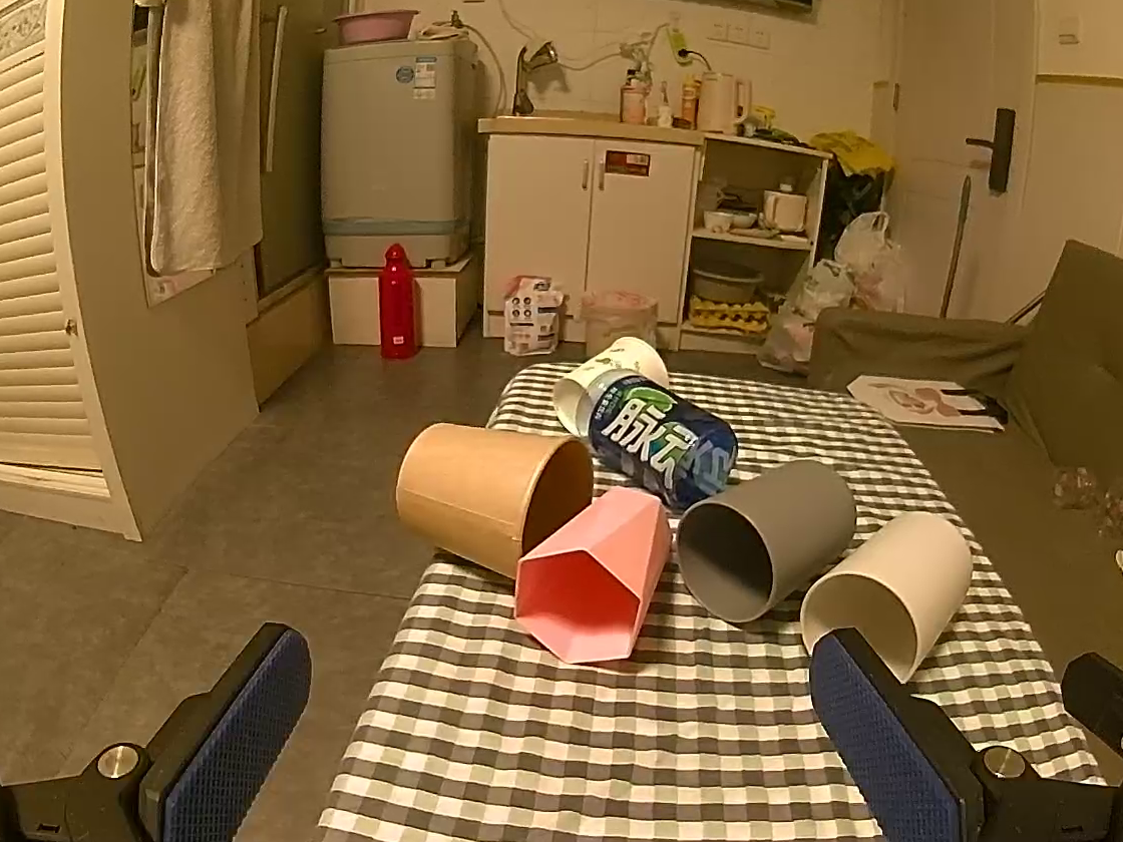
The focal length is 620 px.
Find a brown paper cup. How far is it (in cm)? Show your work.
Pixel: (480, 493)
Endpoints: (459, 557), (521, 431)
Size in the image = sqrt((521 - 459)**2 + (557 - 431)**2) = 140 px
Physical size ~ 7.6 cm
Depth = focal length * physical size / size in the image = 620 * 7.6 / 140 = 33.7 cm
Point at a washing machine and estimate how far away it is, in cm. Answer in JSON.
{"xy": [394, 152], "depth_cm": 178.8}
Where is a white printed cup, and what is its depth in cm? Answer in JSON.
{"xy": [617, 358], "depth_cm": 51.0}
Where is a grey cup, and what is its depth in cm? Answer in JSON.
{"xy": [766, 538], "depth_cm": 29.5}
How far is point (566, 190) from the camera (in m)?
1.946
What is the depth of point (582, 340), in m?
2.162
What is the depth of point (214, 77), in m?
1.005
